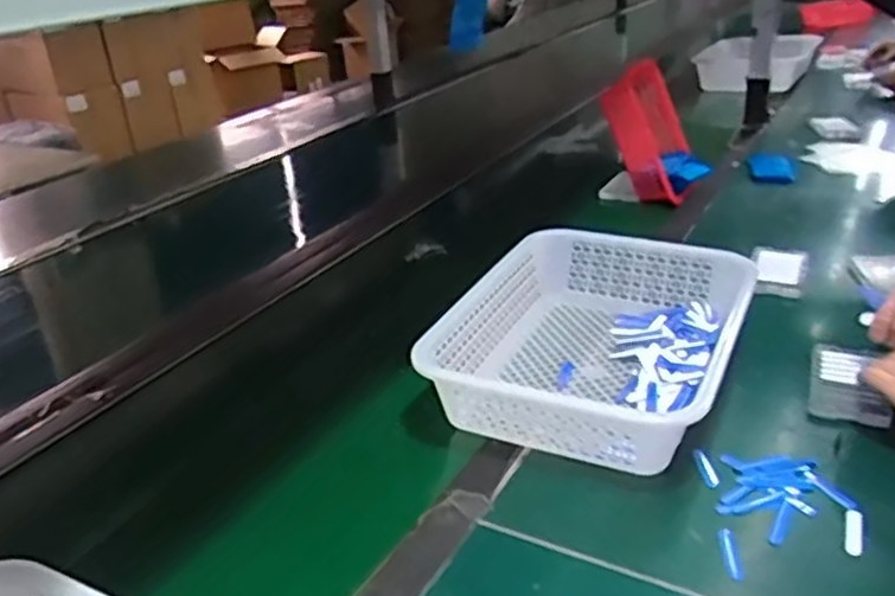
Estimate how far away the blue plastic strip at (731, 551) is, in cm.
59.1
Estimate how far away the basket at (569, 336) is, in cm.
81.9
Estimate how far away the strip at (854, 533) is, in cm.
60.4
